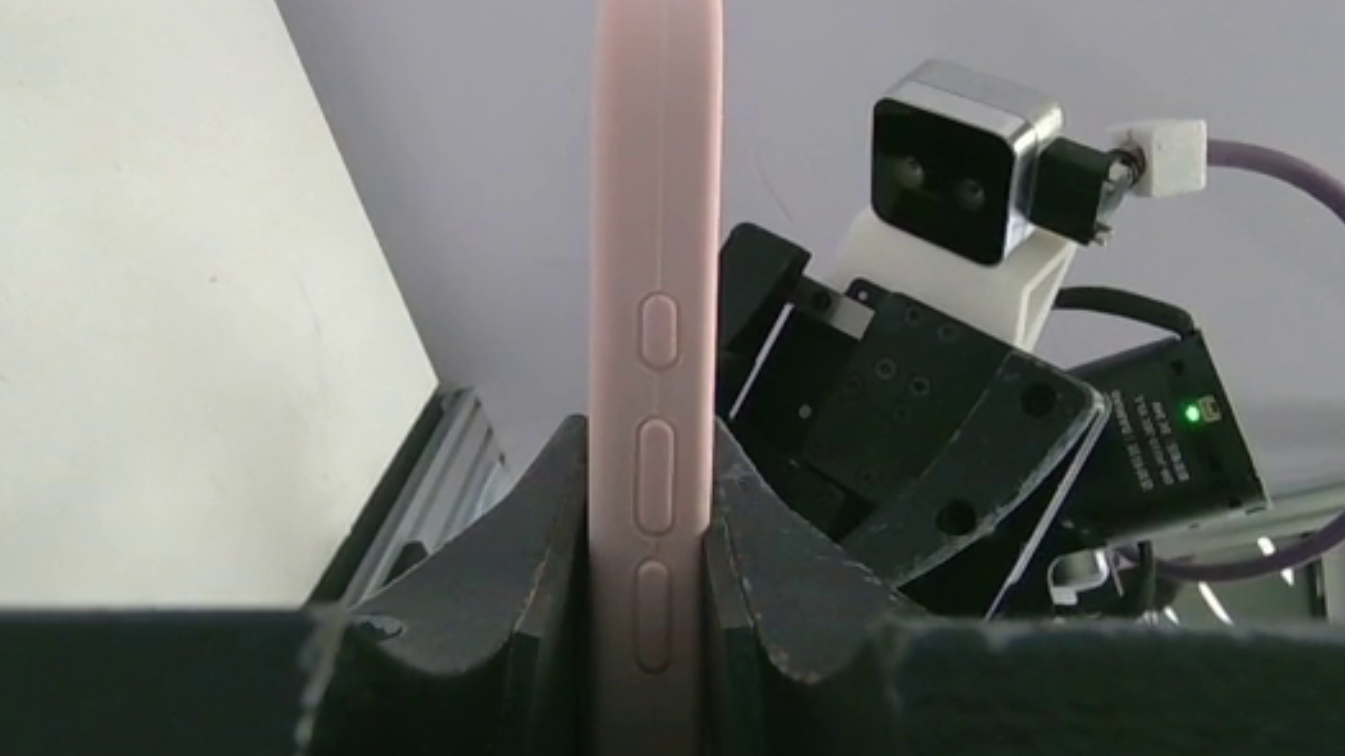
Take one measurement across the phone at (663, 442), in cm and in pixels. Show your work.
Physical span ~ 1.2 cm
Edge pixels: (591, 441), (711, 443)
Apparent span = sqrt((711 - 591)**2 + (443 - 441)**2) = 120 px
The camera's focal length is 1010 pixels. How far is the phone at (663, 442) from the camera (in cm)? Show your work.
Distance = focal length * physical span / apparent span = 1010 * 1.2 / 120 = 10.1 cm
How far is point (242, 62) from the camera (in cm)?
65.2
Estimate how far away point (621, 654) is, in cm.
10.0
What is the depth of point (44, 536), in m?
0.409
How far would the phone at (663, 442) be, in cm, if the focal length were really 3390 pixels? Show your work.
Distance = focal length * physical span / apparent span = 3390 * 1.2 / 120 = 33.9 cm
